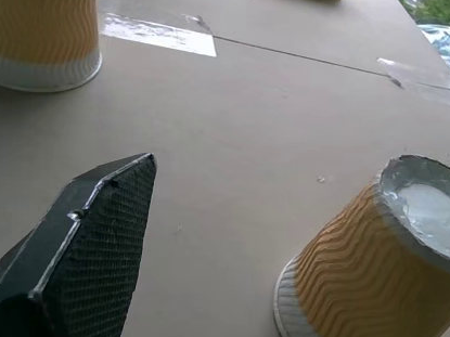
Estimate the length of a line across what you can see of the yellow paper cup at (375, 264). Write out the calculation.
Actual size ≈ 5.9 cm
Opposite edges: (330, 221), (444, 330)
Size in the image = √((444 − 330)² + (330 − 221)²) = 158 px
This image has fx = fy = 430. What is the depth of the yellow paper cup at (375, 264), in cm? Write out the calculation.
Depth = focal length × actual size / size in the image = 430 × 5.9 / 158 = 16.1 cm
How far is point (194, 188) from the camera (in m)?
0.23
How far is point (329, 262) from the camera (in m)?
0.17
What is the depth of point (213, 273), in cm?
19.7
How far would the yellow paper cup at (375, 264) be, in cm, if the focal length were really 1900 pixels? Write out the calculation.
Depth = focal length × actual size / size in the image = 1900 × 5.9 / 158 = 70.9 cm
